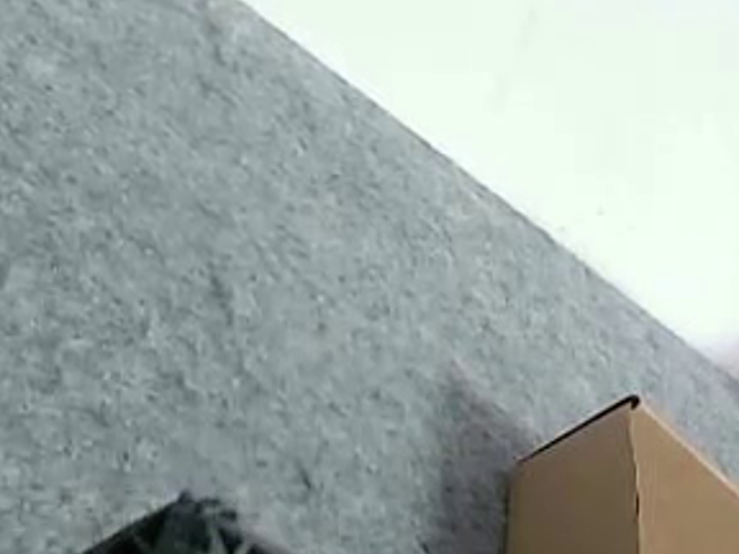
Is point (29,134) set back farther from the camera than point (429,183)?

No

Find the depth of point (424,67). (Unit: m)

0.471 metres

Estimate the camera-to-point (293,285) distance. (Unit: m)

0.354 metres

